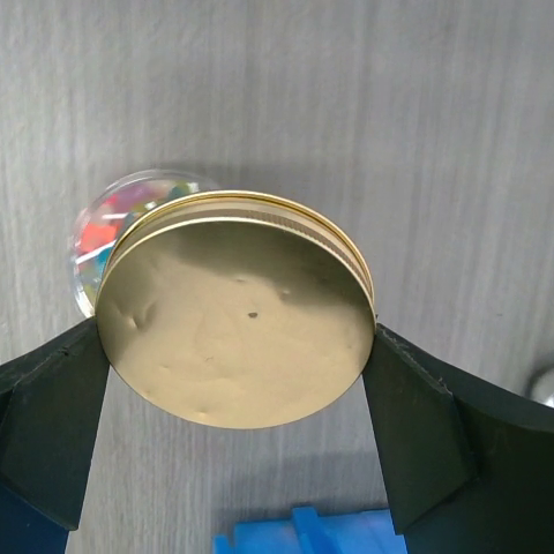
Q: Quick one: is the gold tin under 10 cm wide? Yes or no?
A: Yes.
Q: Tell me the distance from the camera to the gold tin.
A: 12.5 cm.
